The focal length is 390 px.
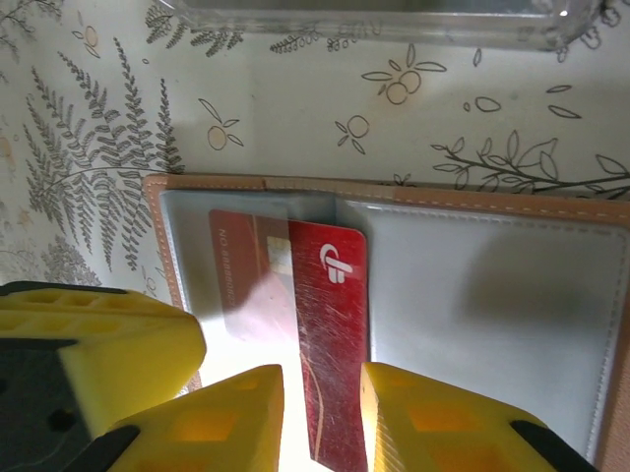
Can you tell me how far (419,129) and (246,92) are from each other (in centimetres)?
5.4

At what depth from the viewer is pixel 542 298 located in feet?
0.272

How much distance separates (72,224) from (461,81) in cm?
20.8

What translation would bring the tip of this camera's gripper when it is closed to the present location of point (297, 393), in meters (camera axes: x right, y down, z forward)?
(-0.008, 0.017, 0.033)

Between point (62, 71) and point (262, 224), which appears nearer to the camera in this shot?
point (262, 224)

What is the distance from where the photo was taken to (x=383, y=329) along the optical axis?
3.99 inches

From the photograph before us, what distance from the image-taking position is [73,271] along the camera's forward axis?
225 millimetres

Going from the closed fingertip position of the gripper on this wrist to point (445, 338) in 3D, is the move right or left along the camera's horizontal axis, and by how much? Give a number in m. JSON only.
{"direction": "right", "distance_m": 0.030}

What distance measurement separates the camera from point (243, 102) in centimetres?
11.6

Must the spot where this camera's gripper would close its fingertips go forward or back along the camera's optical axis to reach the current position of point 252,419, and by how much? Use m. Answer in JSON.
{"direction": "back", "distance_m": 0.028}

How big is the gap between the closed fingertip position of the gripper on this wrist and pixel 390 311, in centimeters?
2.4

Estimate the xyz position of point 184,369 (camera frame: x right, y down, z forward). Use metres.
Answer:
(-0.041, 0.041, 0.118)

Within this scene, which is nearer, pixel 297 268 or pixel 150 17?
pixel 297 268

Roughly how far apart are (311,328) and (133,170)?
0.340 ft

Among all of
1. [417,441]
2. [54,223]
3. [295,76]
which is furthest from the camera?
[54,223]

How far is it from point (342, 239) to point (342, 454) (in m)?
0.074

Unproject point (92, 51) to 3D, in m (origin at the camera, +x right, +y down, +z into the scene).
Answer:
(-0.089, -0.073, 0.150)

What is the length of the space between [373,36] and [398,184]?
0.035 meters

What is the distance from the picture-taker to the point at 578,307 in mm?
80

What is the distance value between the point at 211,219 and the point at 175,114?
0.042 metres

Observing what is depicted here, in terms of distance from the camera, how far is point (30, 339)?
9.5cm

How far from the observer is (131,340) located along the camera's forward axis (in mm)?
105

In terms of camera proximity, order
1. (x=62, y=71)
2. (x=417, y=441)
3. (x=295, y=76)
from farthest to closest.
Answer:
(x=62, y=71) > (x=295, y=76) > (x=417, y=441)

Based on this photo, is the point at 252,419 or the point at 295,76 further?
the point at 295,76

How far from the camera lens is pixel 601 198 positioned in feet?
0.243

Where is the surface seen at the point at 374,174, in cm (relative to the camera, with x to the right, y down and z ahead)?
(1.5, -1.6, 9.9)

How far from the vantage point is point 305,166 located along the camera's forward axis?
11.0cm
